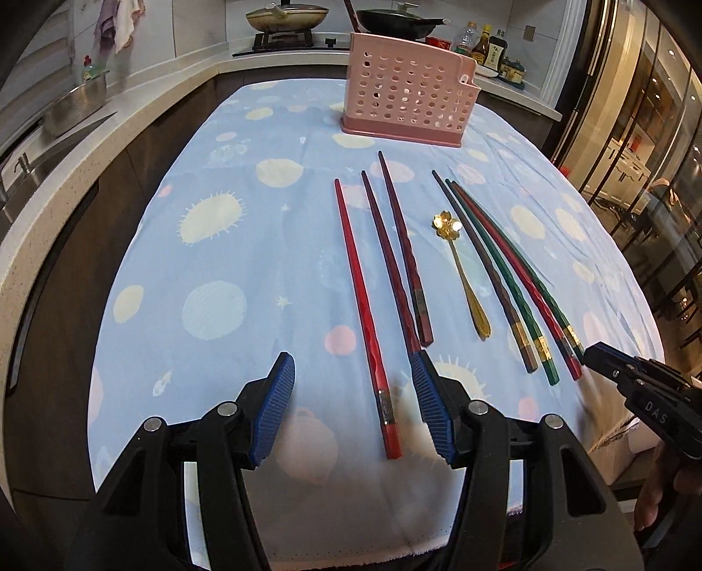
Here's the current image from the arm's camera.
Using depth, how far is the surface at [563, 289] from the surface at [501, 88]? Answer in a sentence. Taking depth into account, the surface at [563, 289] and the surface at [501, 88] are 35.8 in apart.
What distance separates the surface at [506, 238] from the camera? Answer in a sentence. The distance between the lens and the surface at [506, 238] is 9.4 in.
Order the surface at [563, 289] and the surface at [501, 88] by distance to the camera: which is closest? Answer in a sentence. From the camera's viewpoint, the closer of the surface at [563, 289] and the surface at [501, 88] is the surface at [563, 289].
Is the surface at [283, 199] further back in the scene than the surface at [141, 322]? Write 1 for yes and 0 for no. 1
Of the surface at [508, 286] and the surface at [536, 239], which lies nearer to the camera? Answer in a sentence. Checking the surface at [508, 286] against the surface at [536, 239], the one with less depth is the surface at [508, 286].
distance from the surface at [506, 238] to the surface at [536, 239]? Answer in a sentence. A string stretched from the surface at [506, 238] to the surface at [536, 239] would measure 2.1 in.
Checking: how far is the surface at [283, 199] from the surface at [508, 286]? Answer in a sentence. As the crow flies, the surface at [283, 199] to the surface at [508, 286] is 8.4 in.
